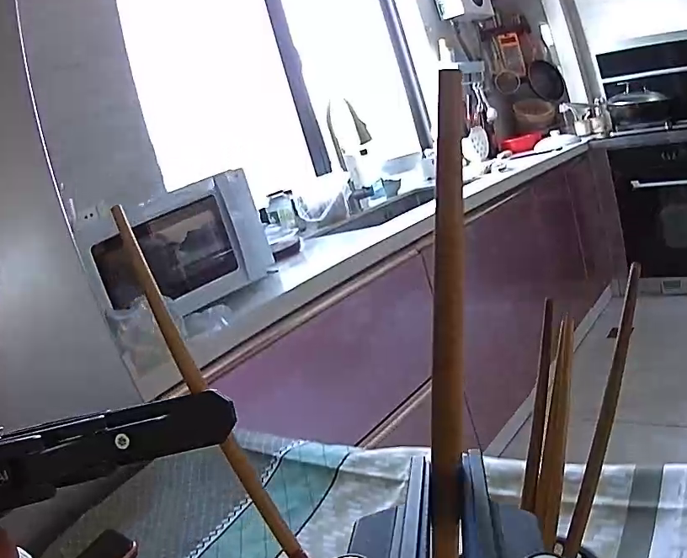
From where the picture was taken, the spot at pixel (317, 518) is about 0.43 m away.
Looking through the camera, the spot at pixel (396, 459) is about 0.45 m away.
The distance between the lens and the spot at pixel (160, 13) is 1.50 m.
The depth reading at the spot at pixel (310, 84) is 1.99 m.
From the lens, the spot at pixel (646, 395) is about 1.51 m away.
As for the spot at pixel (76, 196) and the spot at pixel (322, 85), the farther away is the spot at pixel (322, 85).
